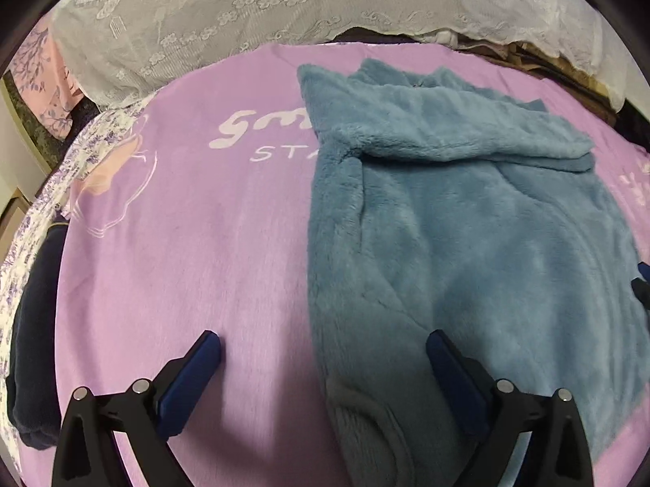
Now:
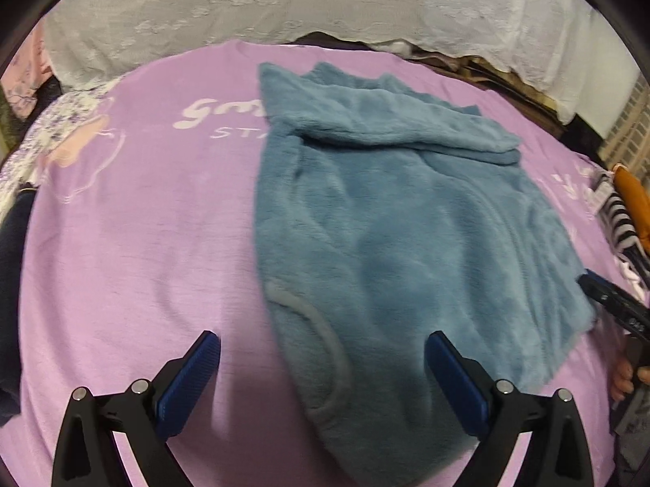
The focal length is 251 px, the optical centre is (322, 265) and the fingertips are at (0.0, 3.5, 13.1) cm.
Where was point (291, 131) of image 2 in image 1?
[346, 152]
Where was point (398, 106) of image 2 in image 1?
[464, 107]
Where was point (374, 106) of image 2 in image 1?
[438, 108]
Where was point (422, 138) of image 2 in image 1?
[500, 148]
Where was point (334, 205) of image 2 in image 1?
[407, 247]
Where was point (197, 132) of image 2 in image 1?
[236, 152]
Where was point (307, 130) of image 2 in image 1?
[366, 148]
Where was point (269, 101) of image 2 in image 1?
[316, 111]
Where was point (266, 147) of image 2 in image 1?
[318, 174]
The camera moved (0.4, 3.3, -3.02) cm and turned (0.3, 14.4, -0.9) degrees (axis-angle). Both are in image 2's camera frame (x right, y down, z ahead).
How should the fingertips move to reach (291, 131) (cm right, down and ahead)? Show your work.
Same point in image 1: (346, 152)
Lens distortion: too large to triangulate
Depth ≈ 16.6 cm
Right of the camera ≈ -2.4 cm
Down from the camera ≈ -9.9 cm
Offset = (right, down, depth) − fingertips = (-2.4, -9.9, 16.6) − (0.0, 3.5, 13.1) = (-2.4, -13.4, 3.5) cm
If I closed now, would that point be between the fingertips? no
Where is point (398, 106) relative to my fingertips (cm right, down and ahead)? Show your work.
Same point in image 1: (464, 107)
Lens distortion: too large to triangulate
Depth ≈ 23.6 cm
Right of the camera ≈ 8.7 cm
Down from the camera ≈ -18.2 cm
Offset = (right, down, depth) − fingertips = (8.7, -18.2, 23.6) − (0.0, 3.5, 13.1) = (8.7, -21.7, 10.5) cm
If I closed now, would that point be between the fingertips? no
